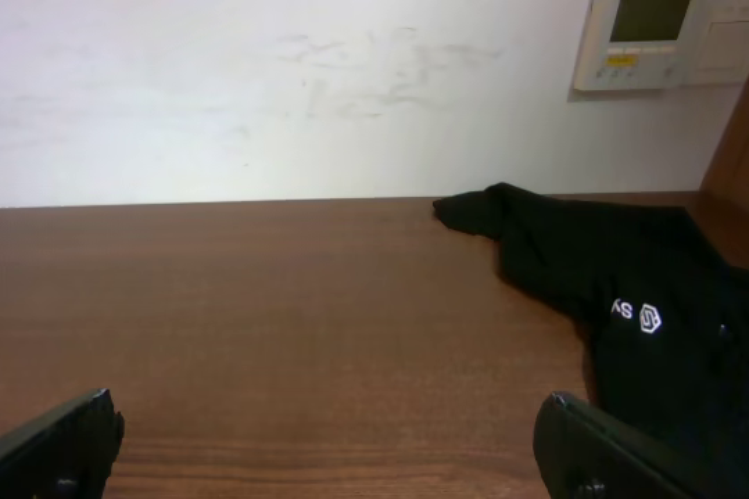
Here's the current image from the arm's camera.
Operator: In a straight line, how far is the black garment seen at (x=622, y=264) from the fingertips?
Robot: 431 millimeters
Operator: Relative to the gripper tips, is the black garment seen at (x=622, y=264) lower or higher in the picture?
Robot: higher
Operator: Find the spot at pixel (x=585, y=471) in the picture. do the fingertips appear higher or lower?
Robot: higher
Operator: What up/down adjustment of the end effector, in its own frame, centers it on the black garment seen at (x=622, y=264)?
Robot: down: 118 millimeters
